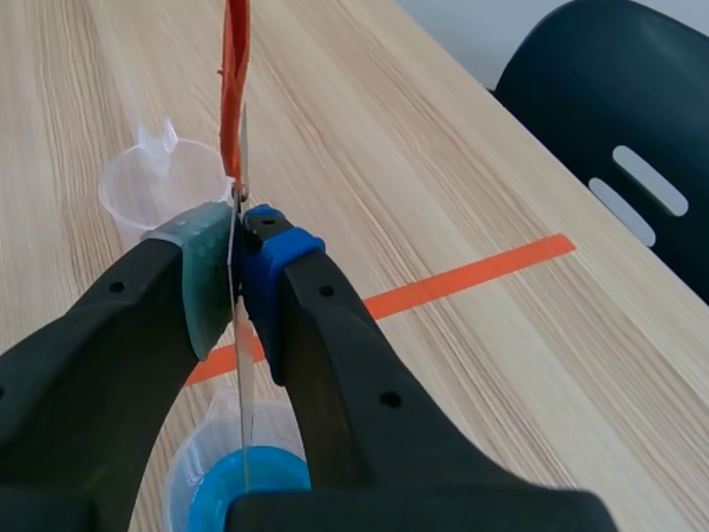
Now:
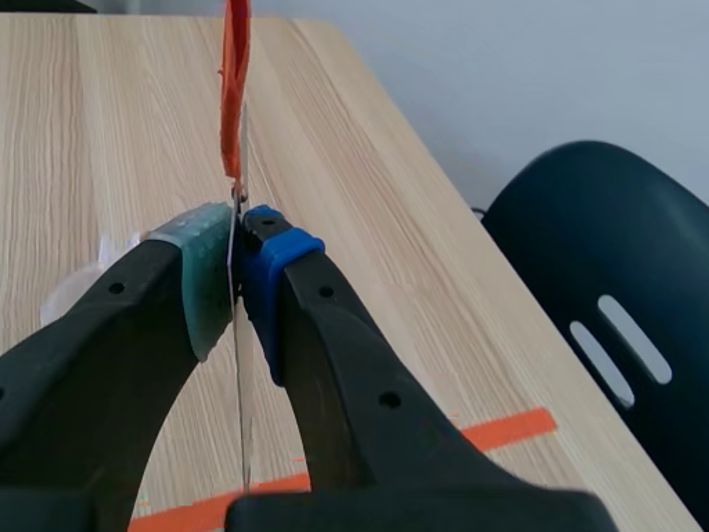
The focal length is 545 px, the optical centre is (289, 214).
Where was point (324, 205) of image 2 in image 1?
[335, 93]
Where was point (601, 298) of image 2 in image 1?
[617, 148]
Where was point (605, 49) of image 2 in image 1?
out of view
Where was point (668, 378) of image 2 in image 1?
[684, 211]
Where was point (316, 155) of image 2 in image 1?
[322, 52]
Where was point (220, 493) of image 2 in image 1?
hidden
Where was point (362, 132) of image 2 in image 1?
[363, 26]
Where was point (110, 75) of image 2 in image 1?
[118, 10]
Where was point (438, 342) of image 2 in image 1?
[456, 192]
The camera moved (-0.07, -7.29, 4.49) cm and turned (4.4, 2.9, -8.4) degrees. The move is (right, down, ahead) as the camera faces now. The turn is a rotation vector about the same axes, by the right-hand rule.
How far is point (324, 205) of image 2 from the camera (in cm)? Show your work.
Same point in image 1: (335, 93)
Lens distortion: small
With the camera's turn undone = (335, 93) rotated by (-4.4, -2.9, 8.4) degrees = (321, 142)
Shift in y = 142 - 205 = -63 px
Pixels from centre = 142 - 214 = -72 px
Depth = (focal length * move down - pixels from centre * move ahead) / shift = (545 * (-7.29) - (-72) * 4.49) / (-63) = (-3973.05 - (-323.28)) / (-63) = -3649.77 / (-63) = 57.9 cm
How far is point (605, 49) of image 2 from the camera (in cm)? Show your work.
Same point in image 1: out of view, so can't triangulate
Depth ≈ 84.0 cm
